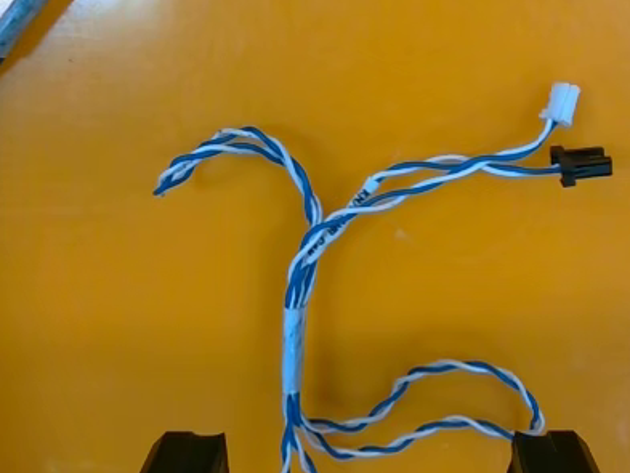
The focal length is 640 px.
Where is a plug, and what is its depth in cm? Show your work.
Position in the image: (573, 164)
Opposite edges: (558, 166), (611, 166)
Span in pixels = 611 − 558 = 53 px
Actual span ≈ 1.1 cm
Depth = focal length × actual span / span in pixels = 640 × 1.1 / 53 = 13.3 cm
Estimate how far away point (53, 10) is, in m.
0.135
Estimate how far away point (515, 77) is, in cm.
13.2
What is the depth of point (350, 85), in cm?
13.4
